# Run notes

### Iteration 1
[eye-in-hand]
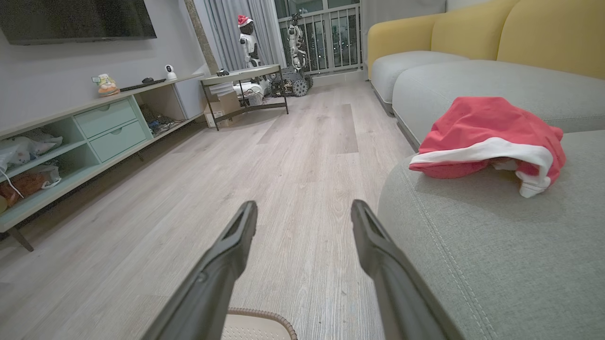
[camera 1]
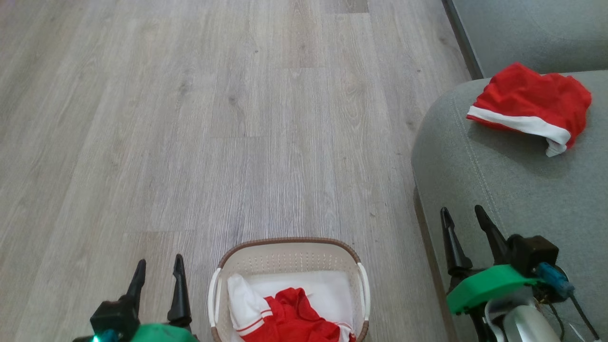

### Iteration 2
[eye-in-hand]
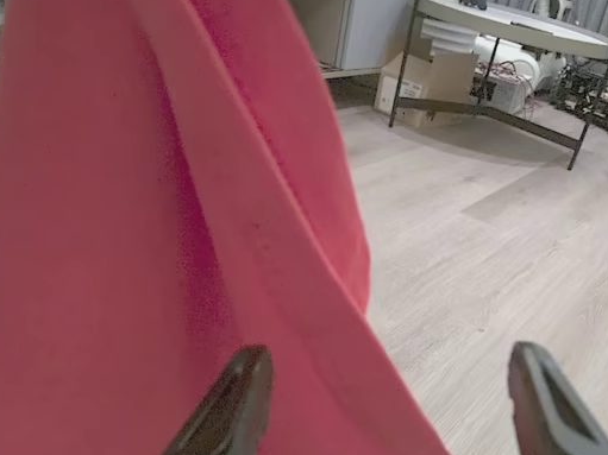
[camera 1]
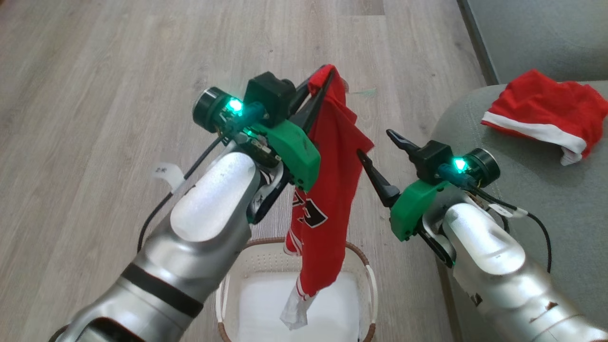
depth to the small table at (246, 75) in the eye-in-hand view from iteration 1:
2.2 m
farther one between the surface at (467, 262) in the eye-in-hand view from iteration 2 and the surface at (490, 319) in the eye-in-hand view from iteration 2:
the surface at (467, 262) in the eye-in-hand view from iteration 2
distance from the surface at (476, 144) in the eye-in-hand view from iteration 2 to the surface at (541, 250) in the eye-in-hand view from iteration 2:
0.9 m
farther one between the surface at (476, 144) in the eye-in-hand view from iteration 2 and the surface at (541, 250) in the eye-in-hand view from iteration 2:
the surface at (476, 144) in the eye-in-hand view from iteration 2
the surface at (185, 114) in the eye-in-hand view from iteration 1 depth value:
2.2 m
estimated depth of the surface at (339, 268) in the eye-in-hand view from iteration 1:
0.7 m
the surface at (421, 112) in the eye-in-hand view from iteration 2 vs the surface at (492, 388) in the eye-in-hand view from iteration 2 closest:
the surface at (492, 388) in the eye-in-hand view from iteration 2
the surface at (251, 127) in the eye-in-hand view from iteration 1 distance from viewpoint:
2.3 m
